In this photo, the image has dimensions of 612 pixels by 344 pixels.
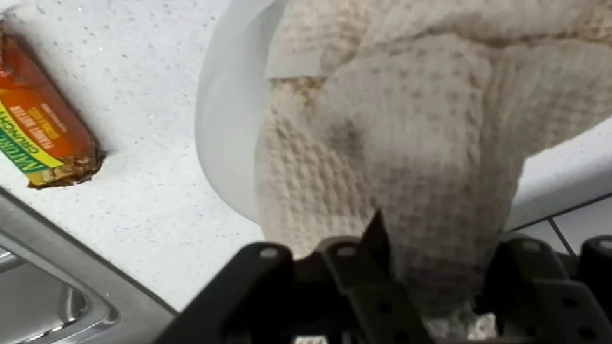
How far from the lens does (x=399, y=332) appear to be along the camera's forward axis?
0.091 meters

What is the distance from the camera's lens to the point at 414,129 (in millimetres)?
121

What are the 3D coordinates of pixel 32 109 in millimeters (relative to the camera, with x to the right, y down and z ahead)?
(-139, -32, 266)

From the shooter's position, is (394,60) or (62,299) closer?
(394,60)

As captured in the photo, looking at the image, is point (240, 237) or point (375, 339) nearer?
point (375, 339)

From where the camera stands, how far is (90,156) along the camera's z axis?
30.3 cm

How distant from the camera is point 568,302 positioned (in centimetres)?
9.7

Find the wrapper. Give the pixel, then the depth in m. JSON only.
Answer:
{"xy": [24, 113], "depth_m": 0.266}

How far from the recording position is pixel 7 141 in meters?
0.277

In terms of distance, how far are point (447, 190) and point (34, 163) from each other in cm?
25.4

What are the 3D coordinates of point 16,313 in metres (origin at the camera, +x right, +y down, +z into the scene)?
(-0.267, 0.131, 0.480)

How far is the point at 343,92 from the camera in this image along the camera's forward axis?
0.132 meters

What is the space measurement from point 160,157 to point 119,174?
0.099 ft

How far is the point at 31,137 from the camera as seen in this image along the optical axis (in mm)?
279

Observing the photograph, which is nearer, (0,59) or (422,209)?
(422,209)

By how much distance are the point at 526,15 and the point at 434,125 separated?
1.24 inches

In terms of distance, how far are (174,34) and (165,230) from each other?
0.178 m

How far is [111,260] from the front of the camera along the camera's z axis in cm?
42.0
